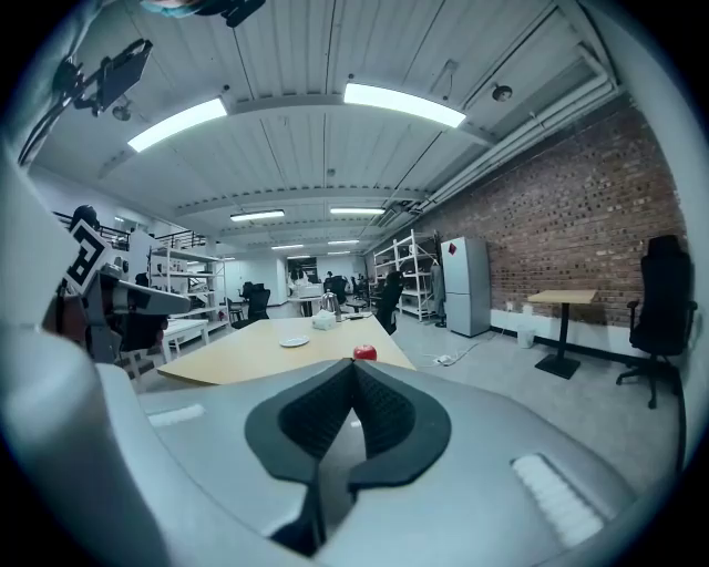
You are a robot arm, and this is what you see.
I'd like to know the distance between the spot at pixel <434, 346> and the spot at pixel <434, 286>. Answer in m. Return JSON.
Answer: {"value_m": 1.17}
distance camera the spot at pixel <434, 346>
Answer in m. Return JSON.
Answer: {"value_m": 2.14}
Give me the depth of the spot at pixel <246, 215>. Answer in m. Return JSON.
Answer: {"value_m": 2.92}
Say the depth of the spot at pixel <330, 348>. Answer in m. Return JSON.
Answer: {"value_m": 0.70}
